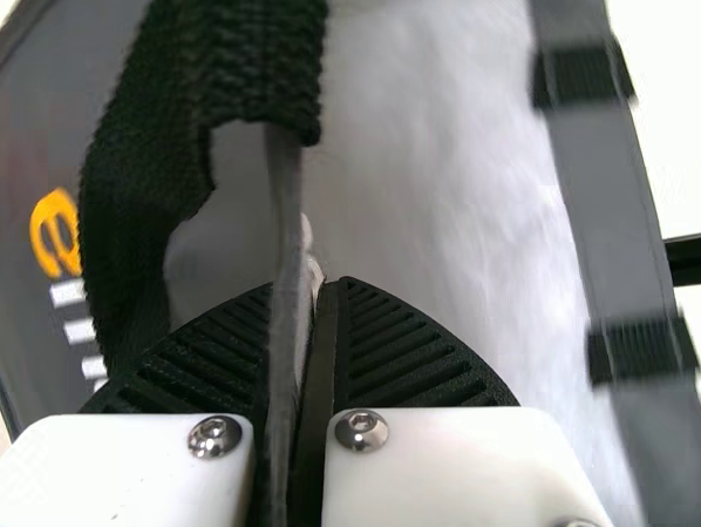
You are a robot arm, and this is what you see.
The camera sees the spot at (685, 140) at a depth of 370 mm.
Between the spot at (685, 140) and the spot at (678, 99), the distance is 33 mm.
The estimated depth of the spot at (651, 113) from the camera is 382 mm.
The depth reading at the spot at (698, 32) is 347 mm.
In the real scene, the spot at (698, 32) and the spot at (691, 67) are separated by 25 mm, point to point.
